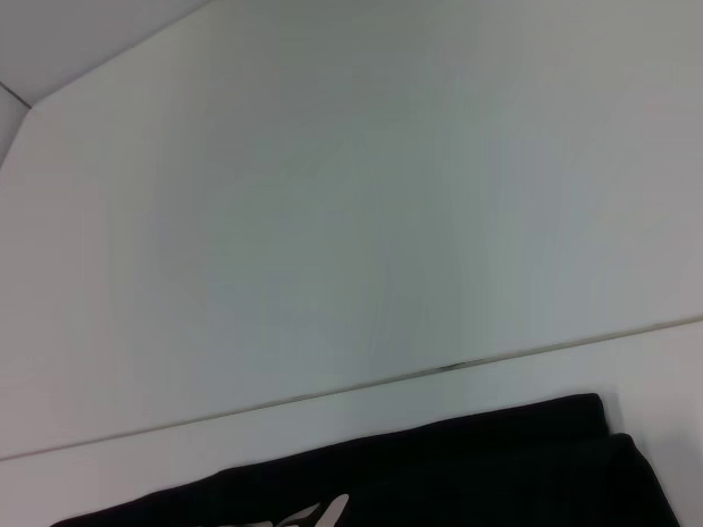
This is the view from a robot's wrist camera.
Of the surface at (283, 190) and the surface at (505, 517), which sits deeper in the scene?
the surface at (283, 190)

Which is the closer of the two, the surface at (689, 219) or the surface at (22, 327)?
the surface at (689, 219)

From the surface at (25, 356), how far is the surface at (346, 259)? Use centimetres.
37.6 centimetres

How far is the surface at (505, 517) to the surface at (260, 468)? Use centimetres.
17.7 centimetres

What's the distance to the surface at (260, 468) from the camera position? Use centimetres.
44.2 centimetres

